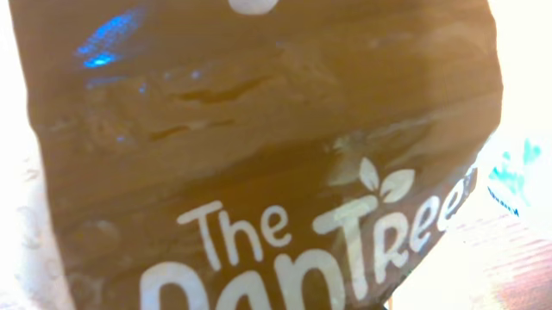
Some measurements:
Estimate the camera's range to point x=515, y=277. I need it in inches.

About 10.2 inches from the camera.

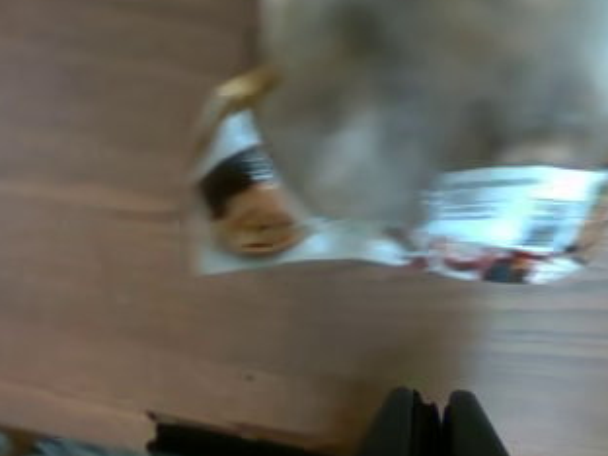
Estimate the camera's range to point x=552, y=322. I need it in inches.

About 10.1 inches from the camera.

